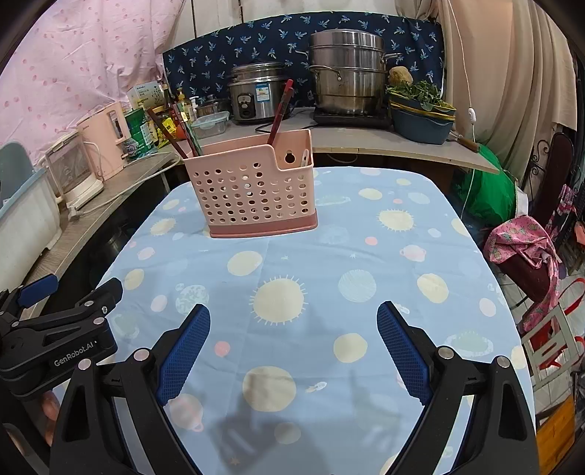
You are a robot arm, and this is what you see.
[request] Length of the straight line joining the point at (396,323) and the point at (301,215)? Measure in inches.
[reply] 11.0
[request] Could you tell me how far apart the point at (208,304) and the point at (481,279) really are? Measure in inches.
[reply] 15.2
[request] Is the point at (481,279) farther from the camera than the point at (322,354), or is it the other way around?
[reply] point at (481,279)
[request] How far does the camera sit from the point at (246,246)? Measure in inches.
[reply] 13.8
